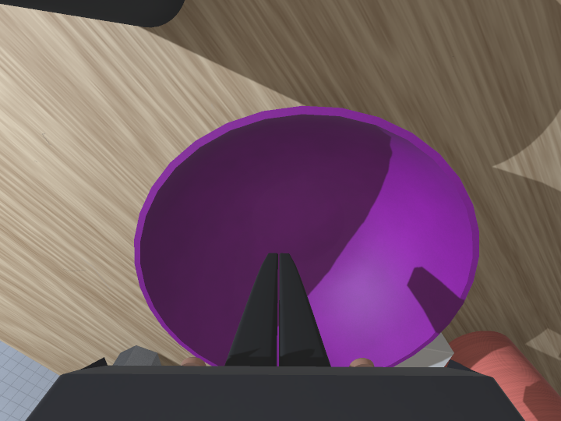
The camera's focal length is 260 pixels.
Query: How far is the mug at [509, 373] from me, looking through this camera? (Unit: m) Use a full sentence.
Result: The distance between the lens and the mug at [509, 373] is 0.211 m.
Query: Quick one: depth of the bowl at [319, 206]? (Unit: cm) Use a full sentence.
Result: Relative to the camera, the bowl at [319, 206] sits at a depth of 19.2 cm.
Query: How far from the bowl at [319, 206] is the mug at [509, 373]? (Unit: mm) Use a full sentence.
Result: The Euclidean distance from the mug at [509, 373] to the bowl at [319, 206] measures 205 mm.
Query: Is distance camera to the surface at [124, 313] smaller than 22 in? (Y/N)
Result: Y.
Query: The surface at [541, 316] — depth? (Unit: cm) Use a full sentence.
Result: The range from the camera to the surface at [541, 316] is 23.7 cm.
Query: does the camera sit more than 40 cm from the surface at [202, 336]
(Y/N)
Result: N.
